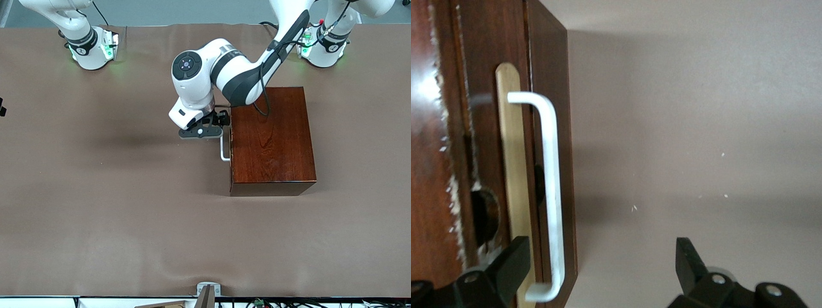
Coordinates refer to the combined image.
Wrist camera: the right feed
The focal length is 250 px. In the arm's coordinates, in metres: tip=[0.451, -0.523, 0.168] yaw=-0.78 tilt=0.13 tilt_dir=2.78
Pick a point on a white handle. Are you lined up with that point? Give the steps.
White handle: at (551, 192)
Where the gripper would land: (626, 183)
Offset right in the picture ≈ -0.042 m
Offset up in the picture ≈ 0.033 m, after correcting for the viewing angle (in raw pixels, the point is below the landing spot)
Picture right, in the arm's axes = (cos(yaw), sin(yaw)) = (cos(-0.78), sin(-0.78)) = (0.711, -0.703)
Picture up, in the arm's axes = (-sin(yaw), cos(yaw)) = (0.703, 0.711)
Move = offset right * picture right + offset up * picture up = -0.042 * (0.711, -0.703) + 0.033 * (0.703, 0.711) = (-0.007, 0.053) m
Target = tip + move = (0.451, -0.523) + (-0.007, 0.053) = (0.444, -0.470) m
Length of the move = sqrt((-0.007)^2 + 0.053^2) = 0.053 m
Lined up (within 0.02 m)? 0.053 >= 0.02, so no
